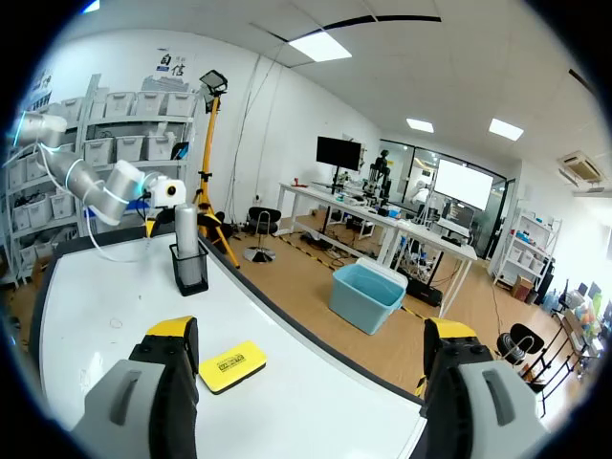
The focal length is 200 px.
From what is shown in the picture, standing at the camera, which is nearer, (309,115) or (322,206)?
(309,115)

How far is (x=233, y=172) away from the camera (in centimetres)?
252.0

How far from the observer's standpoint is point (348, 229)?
3.872 metres

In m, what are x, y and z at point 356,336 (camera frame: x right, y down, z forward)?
(0.334, 0.754, 1.332)

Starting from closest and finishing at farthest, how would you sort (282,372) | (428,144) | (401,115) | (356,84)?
(282,372) < (356,84) < (401,115) < (428,144)

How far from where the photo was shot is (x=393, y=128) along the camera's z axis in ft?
15.680

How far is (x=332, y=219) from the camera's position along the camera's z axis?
163.42 inches

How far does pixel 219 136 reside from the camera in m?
2.154

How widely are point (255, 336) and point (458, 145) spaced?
5937 mm

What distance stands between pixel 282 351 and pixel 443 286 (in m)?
2.851

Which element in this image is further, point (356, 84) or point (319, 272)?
point (356, 84)

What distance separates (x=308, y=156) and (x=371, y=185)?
129.3 centimetres

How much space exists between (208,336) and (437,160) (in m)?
6.010

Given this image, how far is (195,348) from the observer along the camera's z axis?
0.073 meters

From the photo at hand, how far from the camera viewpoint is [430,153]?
4563mm

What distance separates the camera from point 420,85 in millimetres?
2071

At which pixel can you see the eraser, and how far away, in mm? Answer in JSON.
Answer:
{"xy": [231, 364], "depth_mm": 238}

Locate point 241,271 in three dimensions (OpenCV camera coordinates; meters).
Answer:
(-0.676, 0.359, 1.856)
